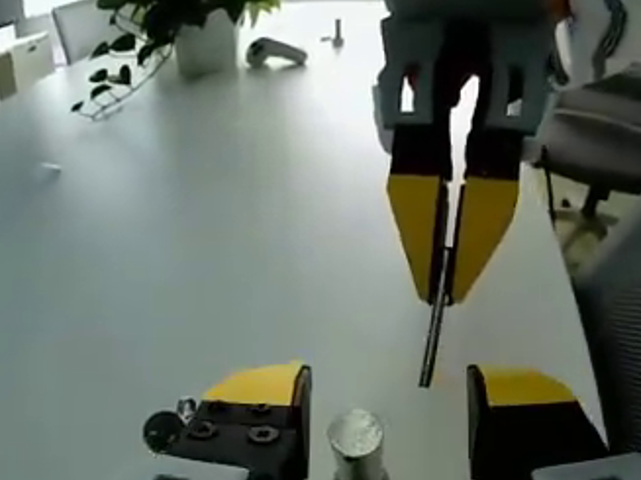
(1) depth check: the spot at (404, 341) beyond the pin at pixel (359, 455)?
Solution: yep
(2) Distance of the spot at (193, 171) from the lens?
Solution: roughly 0.439 metres
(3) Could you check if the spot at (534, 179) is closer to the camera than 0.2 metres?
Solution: nope
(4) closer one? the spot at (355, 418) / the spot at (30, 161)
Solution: the spot at (355, 418)
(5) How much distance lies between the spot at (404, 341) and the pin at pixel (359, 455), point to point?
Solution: roughly 0.123 metres
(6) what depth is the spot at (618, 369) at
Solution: roughly 0.210 metres
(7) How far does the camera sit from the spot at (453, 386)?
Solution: roughly 0.219 metres
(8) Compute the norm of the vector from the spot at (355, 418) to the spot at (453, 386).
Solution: roughly 0.098 metres
